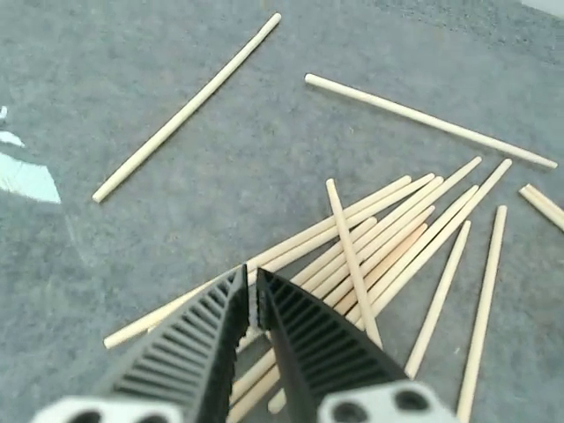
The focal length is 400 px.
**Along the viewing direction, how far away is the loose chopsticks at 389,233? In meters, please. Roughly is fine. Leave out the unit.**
0.20

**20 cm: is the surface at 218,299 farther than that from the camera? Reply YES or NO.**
NO

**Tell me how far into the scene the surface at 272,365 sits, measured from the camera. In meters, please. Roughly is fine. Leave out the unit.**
0.17

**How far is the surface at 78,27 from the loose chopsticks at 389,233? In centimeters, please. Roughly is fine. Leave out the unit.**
18

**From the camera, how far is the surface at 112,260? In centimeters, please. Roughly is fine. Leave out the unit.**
17

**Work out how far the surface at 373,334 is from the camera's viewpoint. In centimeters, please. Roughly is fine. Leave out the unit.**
18

